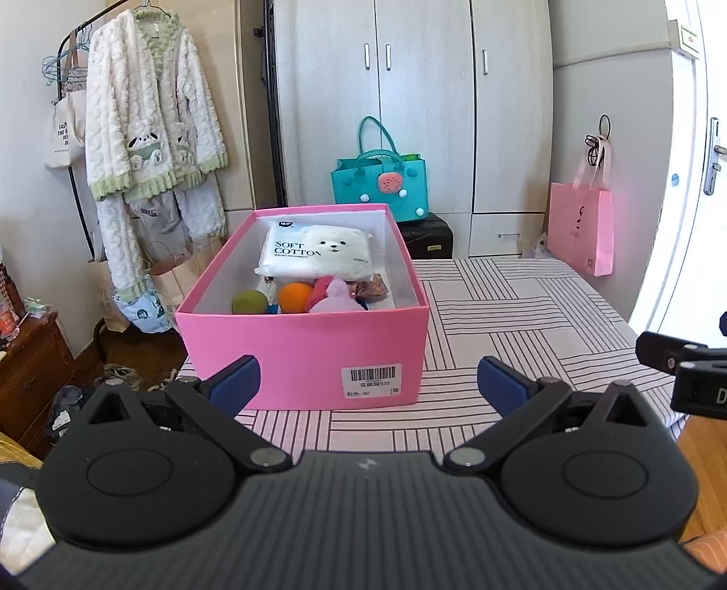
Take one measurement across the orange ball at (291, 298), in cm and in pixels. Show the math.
Physical span ≈ 3.7 cm
Endpoints: (277, 298), (308, 298)
Span in pixels = 308 − 277 = 31 px
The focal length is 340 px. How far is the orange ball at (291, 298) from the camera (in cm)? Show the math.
Distance = focal length × physical span / span in pixels = 340 × 3.7 / 31 = 40.6 cm
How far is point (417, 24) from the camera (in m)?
0.915
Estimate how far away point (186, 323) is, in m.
0.239
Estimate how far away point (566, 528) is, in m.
0.036
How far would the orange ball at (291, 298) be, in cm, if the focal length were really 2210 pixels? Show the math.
Distance = focal length × physical span / span in pixels = 2210 × 3.7 / 31 = 263.8 cm
